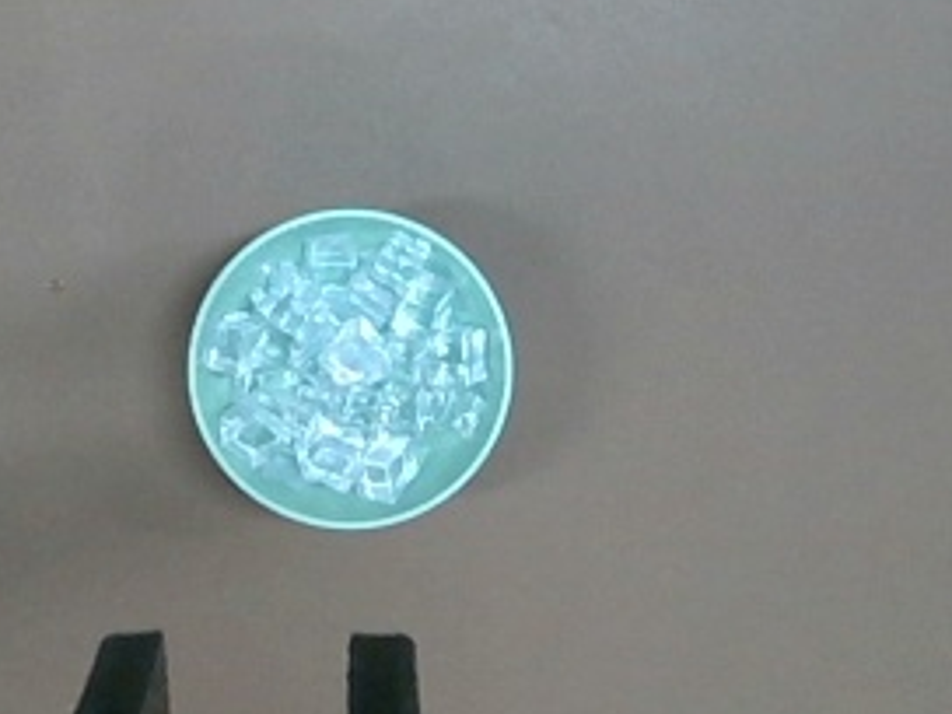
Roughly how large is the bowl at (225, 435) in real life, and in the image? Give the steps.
Physical size ≈ 13.6 cm
Opposite edges: (187, 371), (512, 371)
Apparent size = 512 - 187 = 325 px
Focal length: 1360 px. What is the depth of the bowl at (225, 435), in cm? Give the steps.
Distance from the camera = focal length · physical size / apparent size = 1360 · 13.6 / 325 = 56.9 cm
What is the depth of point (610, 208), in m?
0.606
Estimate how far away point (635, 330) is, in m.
0.610
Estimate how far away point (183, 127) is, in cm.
60.3
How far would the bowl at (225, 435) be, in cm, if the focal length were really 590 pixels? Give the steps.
Distance from the camera = focal length · physical size / apparent size = 590 · 13.6 / 325 = 24.7 cm
